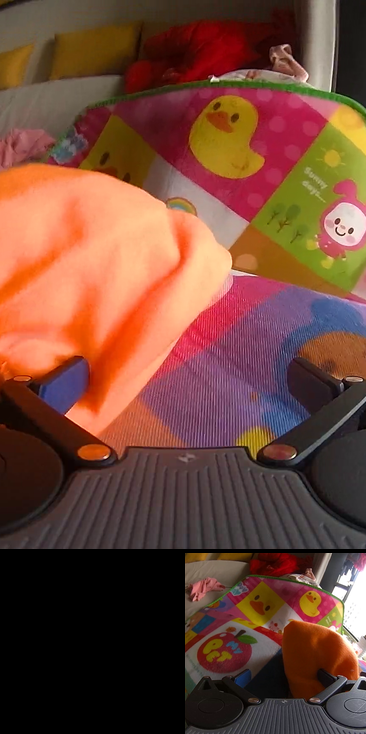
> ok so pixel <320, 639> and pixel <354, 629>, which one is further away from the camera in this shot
pixel <354, 629>
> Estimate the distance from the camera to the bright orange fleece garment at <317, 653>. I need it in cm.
~13.1 centimetres
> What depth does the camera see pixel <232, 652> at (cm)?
~20.2 centimetres
